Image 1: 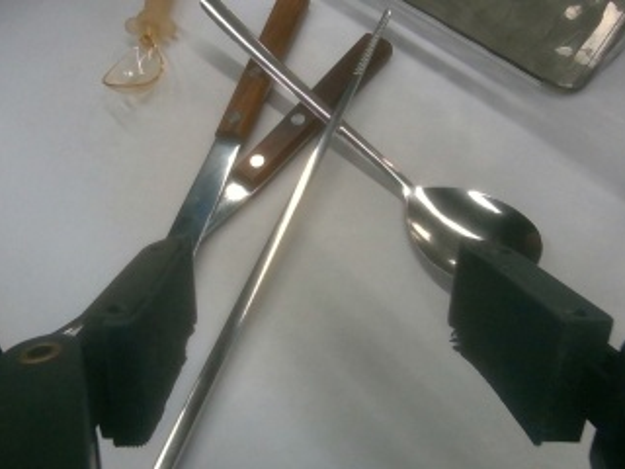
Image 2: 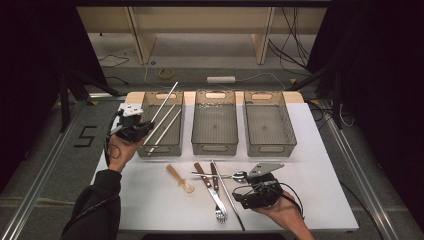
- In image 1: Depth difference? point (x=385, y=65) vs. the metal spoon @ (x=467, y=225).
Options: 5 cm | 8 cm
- 5 cm
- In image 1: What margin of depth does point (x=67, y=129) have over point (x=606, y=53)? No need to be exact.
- 3 cm
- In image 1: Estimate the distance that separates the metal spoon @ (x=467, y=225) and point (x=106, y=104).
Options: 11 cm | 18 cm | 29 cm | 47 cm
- 18 cm
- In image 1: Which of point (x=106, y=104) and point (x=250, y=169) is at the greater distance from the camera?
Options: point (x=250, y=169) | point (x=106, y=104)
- point (x=106, y=104)
